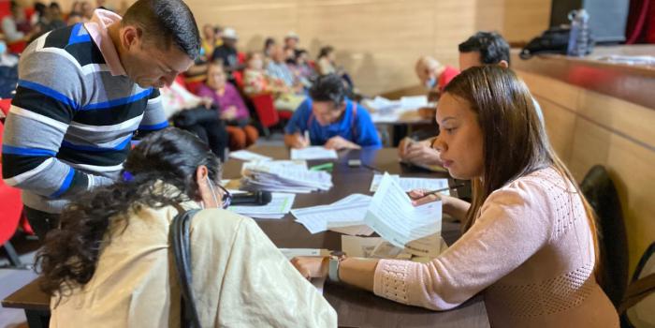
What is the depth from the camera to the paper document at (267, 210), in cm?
157.3
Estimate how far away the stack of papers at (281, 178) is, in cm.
180.6
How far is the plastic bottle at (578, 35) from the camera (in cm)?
315.2
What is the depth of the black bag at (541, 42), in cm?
333.4
